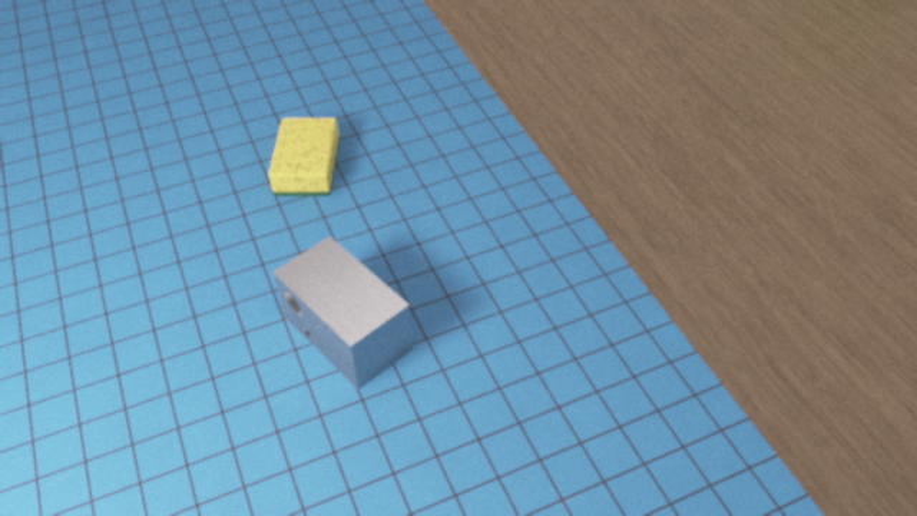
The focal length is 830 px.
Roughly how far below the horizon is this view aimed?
around 48°
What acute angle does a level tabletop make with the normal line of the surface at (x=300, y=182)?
around 1°
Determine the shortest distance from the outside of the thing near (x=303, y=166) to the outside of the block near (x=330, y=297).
around 0.121 meters
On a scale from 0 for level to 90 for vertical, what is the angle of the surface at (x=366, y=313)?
around 0°
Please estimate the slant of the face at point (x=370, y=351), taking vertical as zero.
around 0°
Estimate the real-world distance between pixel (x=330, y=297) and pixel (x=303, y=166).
around 0.212 meters
